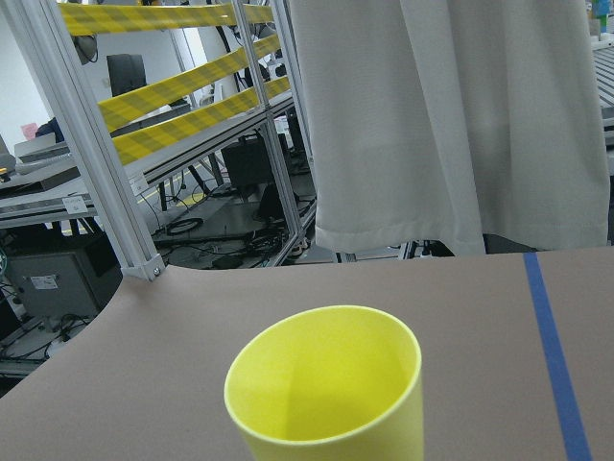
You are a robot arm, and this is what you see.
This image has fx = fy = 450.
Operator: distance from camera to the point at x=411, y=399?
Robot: 6.1 inches
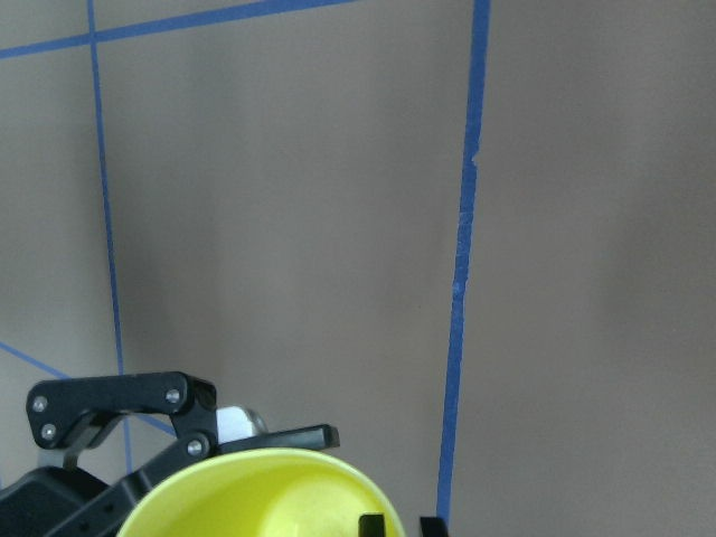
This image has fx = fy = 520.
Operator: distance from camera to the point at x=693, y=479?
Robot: 11.0 inches
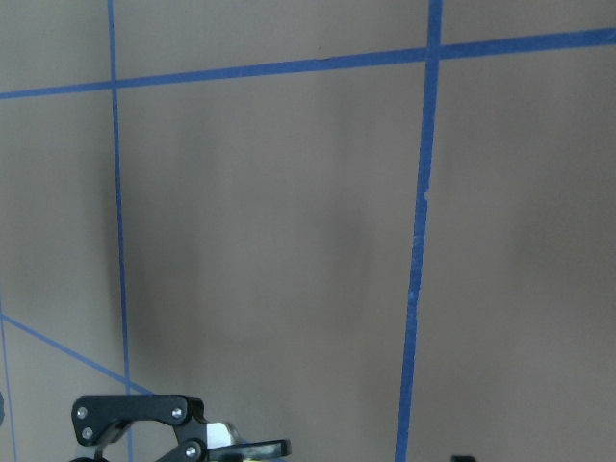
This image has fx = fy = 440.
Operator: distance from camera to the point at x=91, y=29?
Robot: 21.9 inches
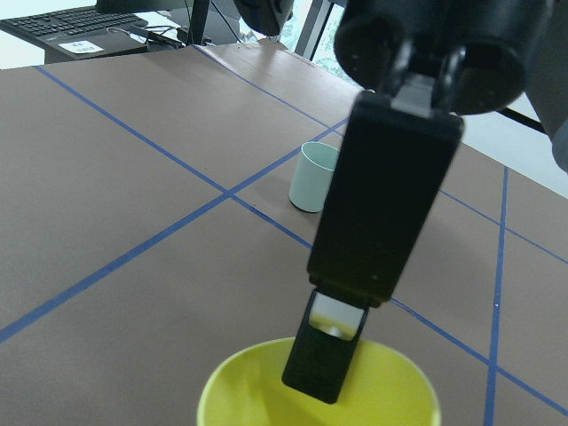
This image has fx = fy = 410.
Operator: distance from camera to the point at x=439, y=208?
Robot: 31.0 inches
